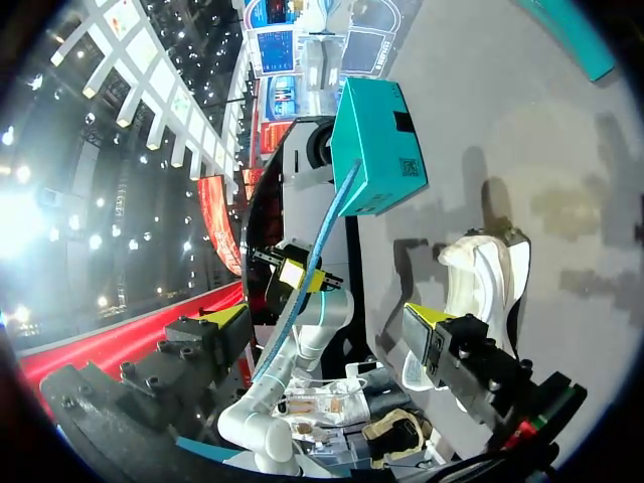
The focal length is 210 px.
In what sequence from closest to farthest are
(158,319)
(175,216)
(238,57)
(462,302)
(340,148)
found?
1. (462,302)
2. (340,148)
3. (158,319)
4. (175,216)
5. (238,57)

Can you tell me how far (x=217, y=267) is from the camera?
629.1cm

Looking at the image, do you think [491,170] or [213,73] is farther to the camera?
[213,73]

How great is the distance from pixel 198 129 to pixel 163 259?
4.286m

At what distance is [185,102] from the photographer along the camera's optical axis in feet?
15.392

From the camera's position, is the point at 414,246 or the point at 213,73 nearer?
the point at 414,246

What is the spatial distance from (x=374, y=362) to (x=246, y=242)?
6.863ft

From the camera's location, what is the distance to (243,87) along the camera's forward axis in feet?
20.101

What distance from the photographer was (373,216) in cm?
79.8

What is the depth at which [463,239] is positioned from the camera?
0.701 feet

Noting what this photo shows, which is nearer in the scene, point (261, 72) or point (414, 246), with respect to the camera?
point (414, 246)

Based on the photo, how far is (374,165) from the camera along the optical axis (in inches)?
15.78

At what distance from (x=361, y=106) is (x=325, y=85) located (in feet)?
20.004

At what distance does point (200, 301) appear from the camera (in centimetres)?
569.4

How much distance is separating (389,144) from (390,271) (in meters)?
0.410

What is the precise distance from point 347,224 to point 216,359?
107.63 inches

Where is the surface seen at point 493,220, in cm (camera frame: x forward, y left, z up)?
(24.2, -24.3, 1.6)

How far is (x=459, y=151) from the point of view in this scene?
0.296 m

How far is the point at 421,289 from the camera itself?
0.472m

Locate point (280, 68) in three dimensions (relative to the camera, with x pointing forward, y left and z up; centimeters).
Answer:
(521.6, 147.1, 516.5)

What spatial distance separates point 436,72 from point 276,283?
19.12 inches

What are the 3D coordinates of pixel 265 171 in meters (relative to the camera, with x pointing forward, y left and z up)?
(2.650, 0.807, 0.791)

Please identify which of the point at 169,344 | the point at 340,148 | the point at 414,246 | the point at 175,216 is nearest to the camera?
the point at 169,344
